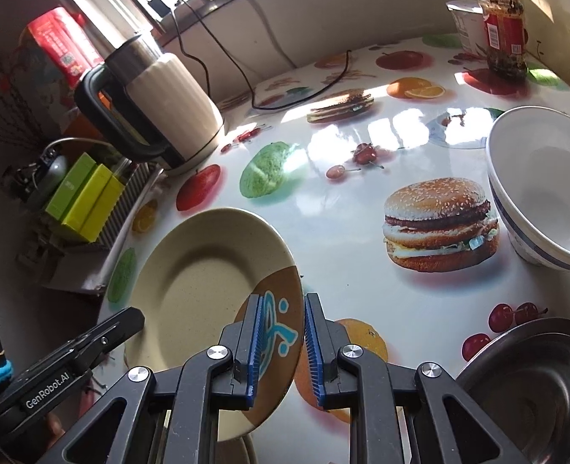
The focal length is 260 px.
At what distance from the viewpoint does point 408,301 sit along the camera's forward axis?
0.498 ft

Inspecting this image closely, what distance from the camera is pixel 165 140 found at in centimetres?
34.7

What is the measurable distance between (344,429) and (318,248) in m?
0.137

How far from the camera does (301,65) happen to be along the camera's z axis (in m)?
0.473

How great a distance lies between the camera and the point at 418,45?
1.079ft

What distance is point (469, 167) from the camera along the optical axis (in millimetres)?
178

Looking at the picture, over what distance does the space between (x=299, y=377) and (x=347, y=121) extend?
0.877 ft

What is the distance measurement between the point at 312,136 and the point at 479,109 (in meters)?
0.204

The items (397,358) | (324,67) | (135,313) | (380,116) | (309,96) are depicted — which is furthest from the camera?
(324,67)

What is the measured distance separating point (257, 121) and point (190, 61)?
0.286 metres

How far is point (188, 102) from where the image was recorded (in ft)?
1.115

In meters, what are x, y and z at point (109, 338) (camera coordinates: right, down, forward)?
(-0.113, 0.068, 0.129)

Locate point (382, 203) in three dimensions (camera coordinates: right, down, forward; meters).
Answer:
(0.079, -0.023, 0.201)

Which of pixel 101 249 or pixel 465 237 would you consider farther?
pixel 101 249

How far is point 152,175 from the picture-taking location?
0.501 metres

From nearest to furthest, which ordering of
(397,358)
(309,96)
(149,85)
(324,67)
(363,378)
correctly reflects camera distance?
(363,378) < (397,358) < (149,85) < (309,96) < (324,67)

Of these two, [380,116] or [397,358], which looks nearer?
[397,358]

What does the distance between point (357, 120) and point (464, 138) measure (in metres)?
0.125

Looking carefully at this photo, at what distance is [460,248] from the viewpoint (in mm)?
151

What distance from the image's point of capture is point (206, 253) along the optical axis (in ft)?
0.559

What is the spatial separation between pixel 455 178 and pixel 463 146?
0.044 metres

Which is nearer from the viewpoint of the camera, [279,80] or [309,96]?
[309,96]

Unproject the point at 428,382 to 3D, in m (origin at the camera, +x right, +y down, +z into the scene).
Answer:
(0.043, 0.045, 0.060)
